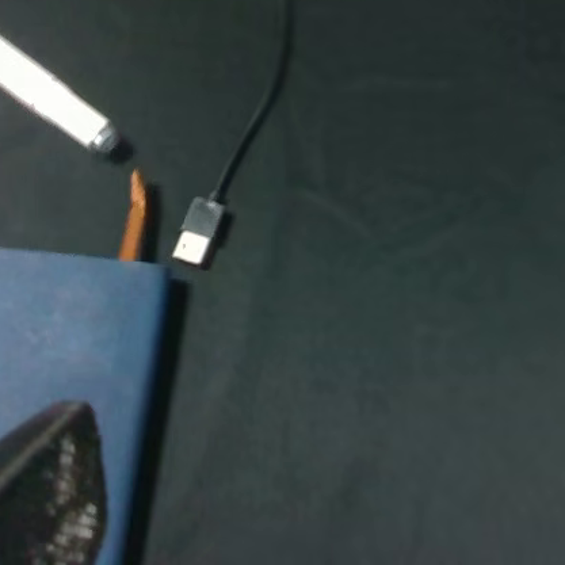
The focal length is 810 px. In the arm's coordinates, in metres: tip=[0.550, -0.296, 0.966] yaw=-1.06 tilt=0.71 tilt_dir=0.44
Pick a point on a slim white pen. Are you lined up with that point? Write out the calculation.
Slim white pen: at (27, 83)
Where the gripper would land, going straight down: (366, 492)
Error right in the picture: about -0.150 m
Error up in the picture: about 0.175 m
Picture right, in the arm's axes = (cos(yaw), sin(yaw)) = (cos(-1.06), sin(-1.06)) = (0.489, -0.872)
Picture up, in the arm's axes = (-sin(yaw), cos(yaw)) = (0.872, 0.489)
Move = error right * picture right + error up * picture up = -0.150 * (0.489, -0.872) + 0.175 * (0.872, 0.489) = (0.079, 0.216) m
New position = tip + move = (0.550, -0.296) + (0.079, 0.216) = (0.629, -0.080) m
Length of the move = sqrt(0.079^2 + 0.216^2) = 0.230 m
Lined up (within 0.02 m)? 0.230 >= 0.02, so no
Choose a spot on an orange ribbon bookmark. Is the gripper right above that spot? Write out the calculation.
Orange ribbon bookmark: at (133, 217)
Where the gripper would land, going straight down: (366, 492)
Error right in the picture: about -0.099 m
Error up in the picture: about 0.113 m
Picture right, in the arm's axes = (cos(yaw), sin(yaw)) = (cos(-1.06), sin(-1.06)) = (0.489, -0.872)
Picture up, in the arm's axes = (-sin(yaw), cos(yaw)) = (0.872, 0.489)
Move = error right * picture right + error up * picture up = -0.099 * (0.489, -0.872) + 0.113 * (0.872, 0.489) = (0.050, 0.142) m
New position = tip + move = (0.550, -0.296) + (0.050, 0.142) = (0.600, -0.154) m
Length of the move = sqrt(0.050^2 + 0.142^2) = 0.151 m
Lined up (within 0.02 m)? 0.151 >= 0.02, so no
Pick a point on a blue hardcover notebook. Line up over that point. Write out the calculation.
Blue hardcover notebook: at (54, 336)
Where the gripper would land, going straight down: (366, 492)
Error right in the picture: about -0.119 m
Error up in the picture: about 0.056 m
Picture right, in the arm's axes = (cos(yaw), sin(yaw)) = (cos(-1.06), sin(-1.06)) = (0.489, -0.872)
Picture up, in the arm's axes = (-sin(yaw), cos(yaw)) = (0.872, 0.489)
Move = error right * picture right + error up * picture up = -0.119 * (0.489, -0.872) + 0.056 * (0.872, 0.489) = (-0.009, 0.131) m
New position = tip + move = (0.550, -0.296) + (-0.009, 0.131) = (0.541, -0.165) m
Length of the move = sqrt((-0.009)^2 + 0.131^2) = 0.131 m
Already lined up (within 0.02 m)? 0.131 >= 0.02, so no
